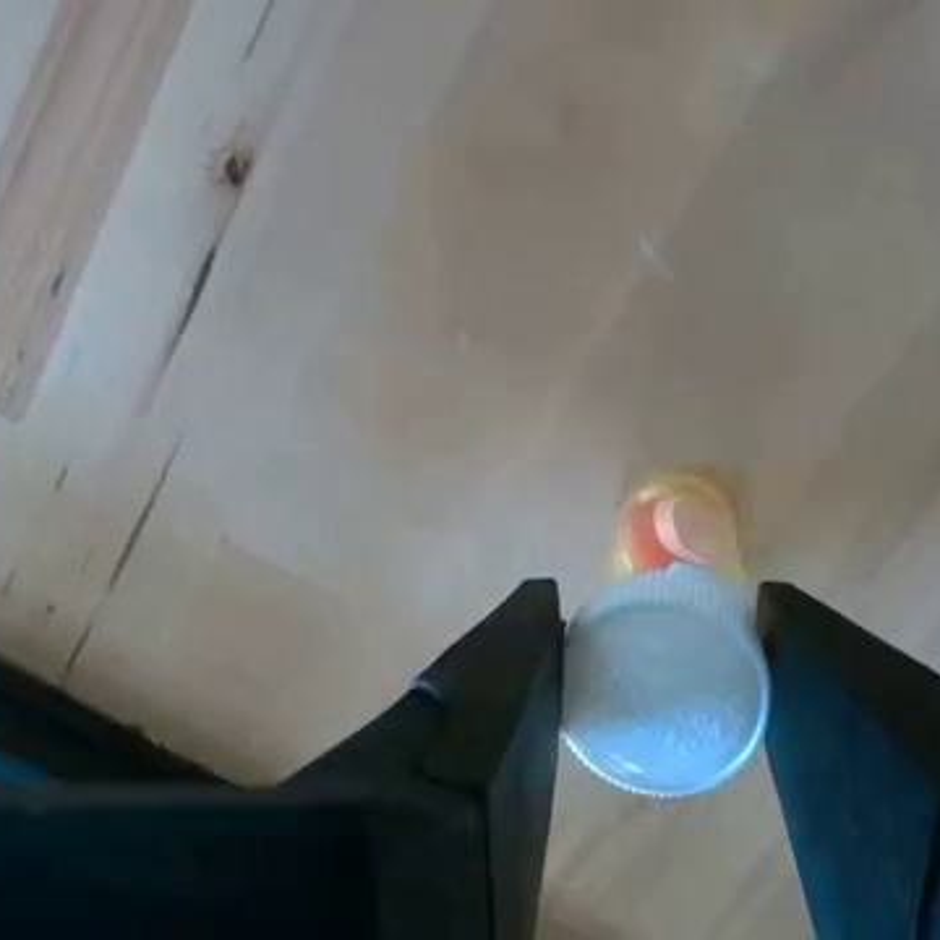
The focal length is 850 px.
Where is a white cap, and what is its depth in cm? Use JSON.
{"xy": [669, 674], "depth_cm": 9.4}
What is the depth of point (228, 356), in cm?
15.8
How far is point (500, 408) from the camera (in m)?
0.158
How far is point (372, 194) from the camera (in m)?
0.149
